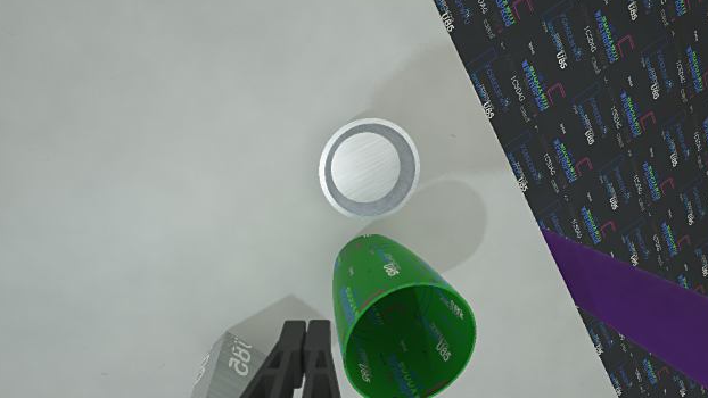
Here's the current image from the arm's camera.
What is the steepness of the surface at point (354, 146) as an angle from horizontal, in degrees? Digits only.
0
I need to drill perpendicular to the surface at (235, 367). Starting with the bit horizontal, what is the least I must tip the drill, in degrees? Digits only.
0
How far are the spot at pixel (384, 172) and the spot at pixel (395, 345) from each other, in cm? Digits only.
10
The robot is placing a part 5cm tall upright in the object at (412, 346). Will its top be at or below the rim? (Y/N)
Y
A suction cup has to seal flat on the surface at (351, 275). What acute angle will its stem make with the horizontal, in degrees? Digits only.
3
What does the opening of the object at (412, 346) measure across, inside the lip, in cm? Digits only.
6
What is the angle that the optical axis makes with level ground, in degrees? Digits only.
72
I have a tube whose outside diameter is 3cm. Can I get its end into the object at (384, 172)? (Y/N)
Y
